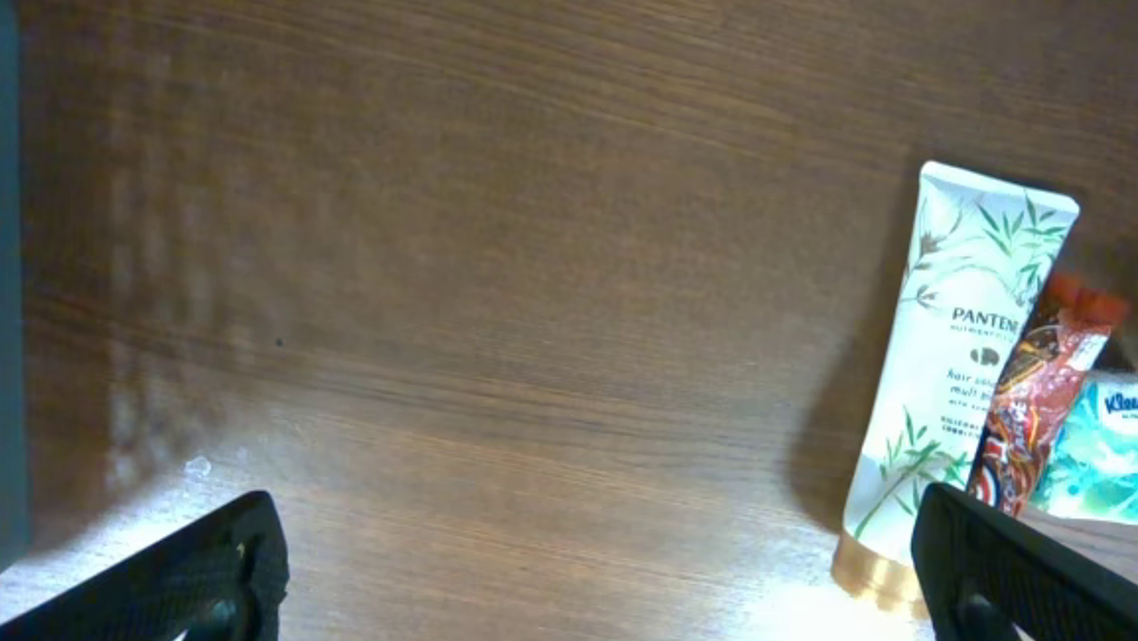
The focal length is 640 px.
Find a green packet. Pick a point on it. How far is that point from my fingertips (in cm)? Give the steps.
Where the fingertips would meet: at (598, 524), depth ≈ 9.5 cm
Green packet: at (1099, 476), depth ≈ 31.4 cm
Ahead = object depth − fingertip depth = 31.4 − 9.5 = 21.9 cm
Right of the fingertips ≈ 24.6 cm
Down from the fingertips ≈ 5.5 cm
Total distance = √(ahead² + right² + down²) = √(21.9² + 24.6² + 5.5²) = 33.4 cm
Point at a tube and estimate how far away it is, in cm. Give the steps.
Position in the image: (989, 225)
Edge pixels: (891, 608), (1002, 182)
Apparent size = √((1002 − 891)² + (608 − 182)²) = 440 px
True size ≈ 21.0 cm
Distance = focal length × true size / apparent size = 640 × 21.0 / 440 = 30.5 cm
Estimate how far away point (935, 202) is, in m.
0.30
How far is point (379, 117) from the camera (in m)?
0.30
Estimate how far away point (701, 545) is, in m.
0.35
